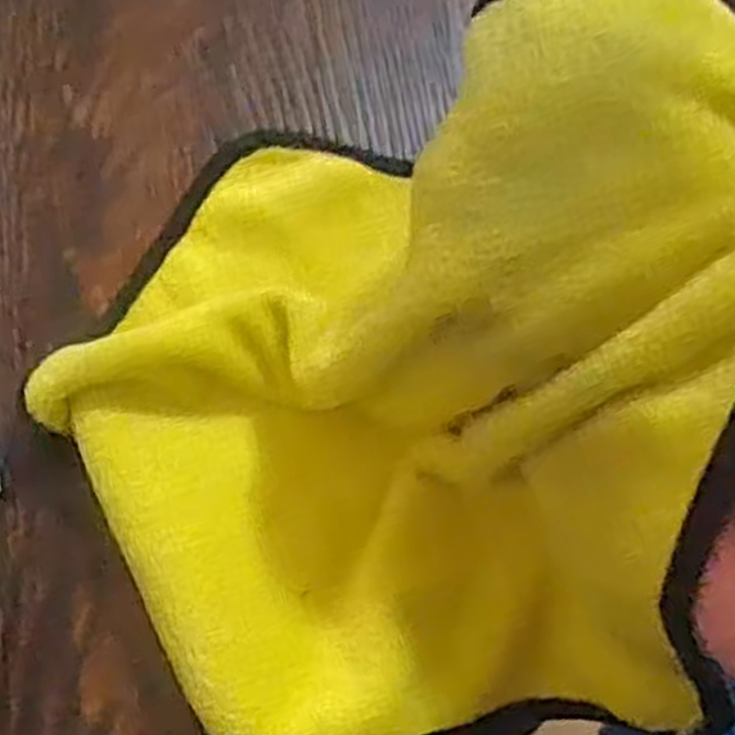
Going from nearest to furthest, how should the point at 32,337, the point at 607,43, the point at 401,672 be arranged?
1. the point at 607,43
2. the point at 401,672
3. the point at 32,337

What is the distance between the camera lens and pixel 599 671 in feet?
1.062

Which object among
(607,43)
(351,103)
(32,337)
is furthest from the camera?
(351,103)

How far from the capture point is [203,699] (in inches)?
11.91

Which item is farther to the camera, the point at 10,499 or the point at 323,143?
the point at 323,143

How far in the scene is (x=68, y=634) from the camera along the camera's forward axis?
329 mm

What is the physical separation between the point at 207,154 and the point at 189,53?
0.048 metres

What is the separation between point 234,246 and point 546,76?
0.148 metres

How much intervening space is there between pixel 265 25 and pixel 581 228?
0.211 meters

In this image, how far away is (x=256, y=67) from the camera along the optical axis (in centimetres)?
40.4

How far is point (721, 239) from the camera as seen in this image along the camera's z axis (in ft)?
0.817

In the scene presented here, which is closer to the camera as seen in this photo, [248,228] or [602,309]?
[602,309]

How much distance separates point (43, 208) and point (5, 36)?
8.0cm

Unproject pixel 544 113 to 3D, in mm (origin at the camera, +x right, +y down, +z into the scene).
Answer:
(44, -64, 256)

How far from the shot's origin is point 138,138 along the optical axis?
0.388 m

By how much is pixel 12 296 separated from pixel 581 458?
217mm

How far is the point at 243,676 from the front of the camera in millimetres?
305

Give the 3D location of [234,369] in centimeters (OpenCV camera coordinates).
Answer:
(-4.4, 0.1, 33.2)

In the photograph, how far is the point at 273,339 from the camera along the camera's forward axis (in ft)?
1.100

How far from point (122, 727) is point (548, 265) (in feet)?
0.656

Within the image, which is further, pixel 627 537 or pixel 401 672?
pixel 401 672

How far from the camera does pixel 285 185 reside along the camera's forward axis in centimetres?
37.4

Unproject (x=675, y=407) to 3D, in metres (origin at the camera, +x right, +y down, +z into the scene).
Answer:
(0.076, 0.010, 0.254)
